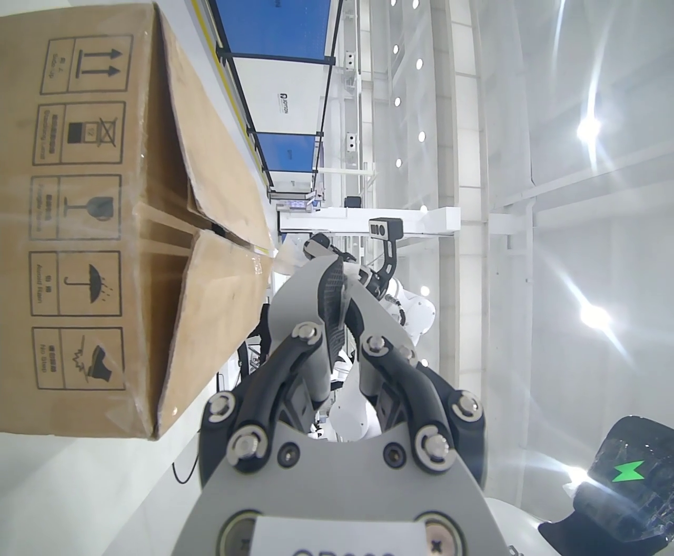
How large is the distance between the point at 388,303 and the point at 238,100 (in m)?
3.80

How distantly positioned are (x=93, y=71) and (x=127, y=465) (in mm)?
458

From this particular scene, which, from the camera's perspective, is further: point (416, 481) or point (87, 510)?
point (87, 510)

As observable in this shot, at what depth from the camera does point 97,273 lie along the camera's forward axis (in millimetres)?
121

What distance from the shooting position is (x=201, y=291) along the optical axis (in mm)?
161

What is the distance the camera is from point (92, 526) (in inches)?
9.69

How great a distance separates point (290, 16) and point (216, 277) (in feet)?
9.64

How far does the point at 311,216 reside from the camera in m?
6.67

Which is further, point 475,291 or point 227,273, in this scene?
point 475,291

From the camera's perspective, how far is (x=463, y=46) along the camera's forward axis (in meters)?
5.22

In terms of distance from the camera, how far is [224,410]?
0.232ft

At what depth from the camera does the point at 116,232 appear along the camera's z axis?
0.12 metres

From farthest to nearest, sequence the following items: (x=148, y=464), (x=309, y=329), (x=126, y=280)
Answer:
(x=148, y=464), (x=126, y=280), (x=309, y=329)

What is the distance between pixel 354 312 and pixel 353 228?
6.65 metres

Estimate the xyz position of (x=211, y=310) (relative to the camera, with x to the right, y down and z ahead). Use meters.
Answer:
(-0.098, 0.024, 0.185)

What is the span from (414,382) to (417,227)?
20.541 feet

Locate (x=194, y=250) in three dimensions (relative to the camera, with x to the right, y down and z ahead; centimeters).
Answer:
(-8.4, -1.6, 13.9)

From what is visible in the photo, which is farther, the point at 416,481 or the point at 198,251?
the point at 198,251

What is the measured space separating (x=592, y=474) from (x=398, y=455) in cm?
61.7

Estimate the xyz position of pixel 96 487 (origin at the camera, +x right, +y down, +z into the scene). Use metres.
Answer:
(-0.294, 0.248, 0.265)

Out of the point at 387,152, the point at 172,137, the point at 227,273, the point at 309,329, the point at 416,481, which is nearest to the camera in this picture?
the point at 416,481

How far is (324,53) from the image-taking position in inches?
96.24

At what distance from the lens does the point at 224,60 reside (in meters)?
2.51
